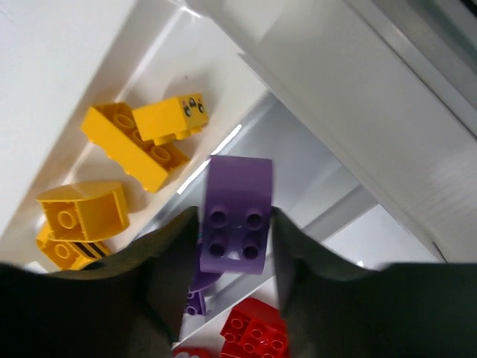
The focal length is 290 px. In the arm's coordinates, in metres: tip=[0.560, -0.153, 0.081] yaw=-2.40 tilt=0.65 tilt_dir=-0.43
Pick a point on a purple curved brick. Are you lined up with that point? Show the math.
Purple curved brick: pixel (237, 201)
Going straight down, the gripper lands at: (233, 214)
Gap right in the image ≈ 0.003 m
Gap up in the image ≈ 0.009 m
Image right, in the arm's axes = (cos(yaw), sin(yaw)) = (cos(-2.40), sin(-2.40)) = (-0.737, -0.675)
Image up, in the arm's axes = (-sin(yaw), cos(yaw)) = (0.675, -0.737)
Move = gap right · image right + gap up · image up = 0.003 · (-0.737, -0.675) + 0.009 · (0.675, -0.737) = (0.004, -0.009) m
Target = tip + move = (0.560, -0.153) + (0.004, -0.009) = (0.564, -0.162) m
Length of the move = √(0.004² + (-0.009)²) = 0.010 m
Lined up (within 0.02 m)? 0.010 < 0.02, so yes
